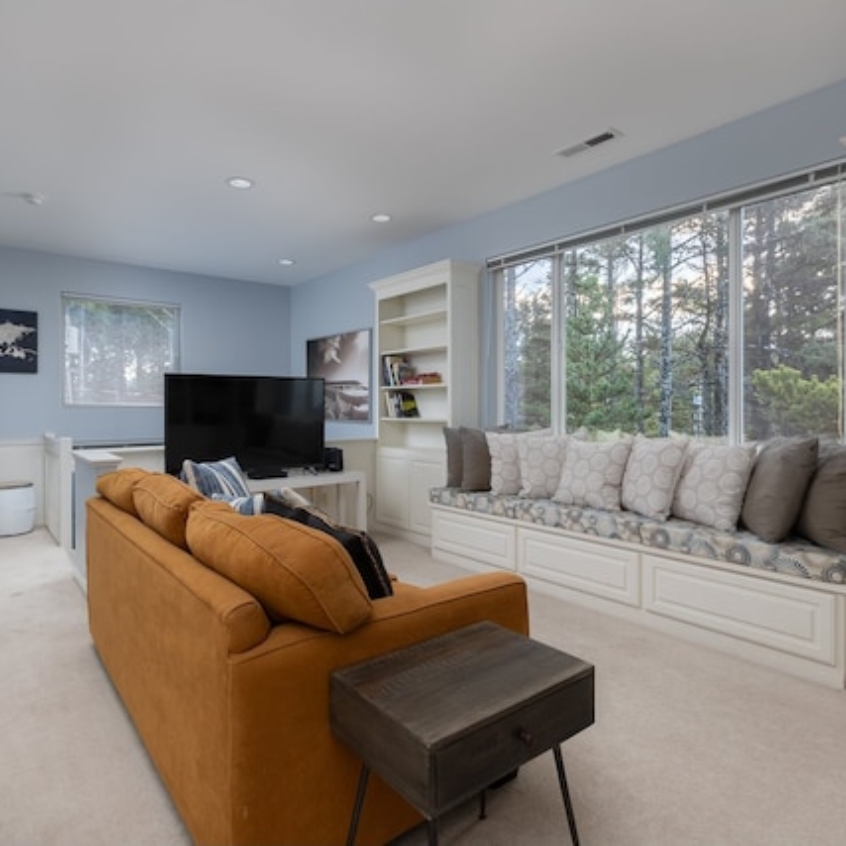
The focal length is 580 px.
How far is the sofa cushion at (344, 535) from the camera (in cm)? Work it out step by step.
Edges: (265, 493), (392, 594)
Actual size ≈ 43.4 cm
Size in pixels = √((392 - 265)² + (594 - 493)²) = 162 px
Depth = focal length · actual size / size in pixels = 580 · 43.4 / 162 = 155.4 cm
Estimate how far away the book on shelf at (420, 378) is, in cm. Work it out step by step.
Edges: (399, 375), (442, 377)
Actual size ≈ 35.2 cm
Size in pixels = √((442 - 399)² + (377 - 375)²) = 43 px
Depth = focal length · actual size / size in pixels = 580 · 35.2 / 43 = 474.8 cm
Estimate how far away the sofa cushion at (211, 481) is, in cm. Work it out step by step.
Edges: (182, 479), (246, 477)
Actual size ≈ 30.6 cm
Size in pixels = √((246 - 182)² + (479 - 477)²) = 64 px
Depth = focal length · actual size / size in pixels = 580 · 30.6 / 64 = 277.3 cm
